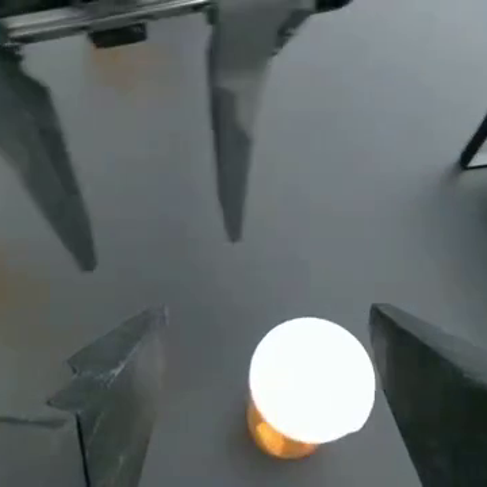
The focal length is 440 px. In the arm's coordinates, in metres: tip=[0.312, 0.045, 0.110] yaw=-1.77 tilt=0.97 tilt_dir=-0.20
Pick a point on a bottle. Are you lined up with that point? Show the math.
Bottle: pixel (311, 386)
Where the gripper would land if lowered vertically: (253, 392)
Offset right in the image ≈ 0.021 m
Offset up in the image ≈ 0.002 m
Image right, in the arm's axes = (cos(yaw), sin(yaw)) = (cos(-1.77), sin(-1.77)) = (-0.198, -0.980)
Image up, in the arm's axes = (-sin(yaw), cos(yaw)) = (0.980, -0.198)
Move = offset right * image right + offset up * image up = 0.021 * (-0.198, -0.980) + 0.002 * (0.980, -0.198) = (-0.002, -0.021) m
Target = tip + move = (0.312, 0.045) + (-0.002, -0.021) = (0.310, 0.024) m
Distance to move = sqrt((-0.002)^2 + (-0.021)^2) = 0.021 m
Lined up (within 0.02 m)? 0.021 >= 0.02, so no
